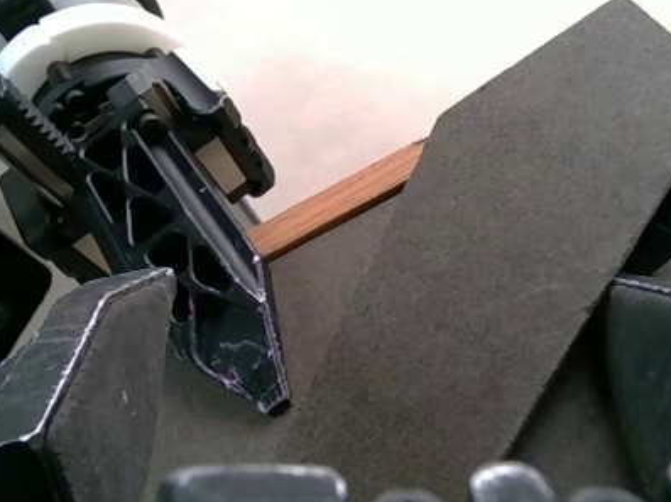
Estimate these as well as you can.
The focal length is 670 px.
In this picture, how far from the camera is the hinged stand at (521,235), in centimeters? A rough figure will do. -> Depth: 11cm.
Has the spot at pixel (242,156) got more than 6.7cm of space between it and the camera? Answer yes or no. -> yes
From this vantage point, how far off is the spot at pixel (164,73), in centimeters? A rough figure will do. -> Estimated at 15cm.
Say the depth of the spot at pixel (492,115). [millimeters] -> Roughly 122mm from the viewpoint.
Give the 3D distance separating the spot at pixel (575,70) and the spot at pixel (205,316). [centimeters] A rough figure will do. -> It comes to 9cm.
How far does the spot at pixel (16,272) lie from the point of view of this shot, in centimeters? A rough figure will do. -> Around 15cm.
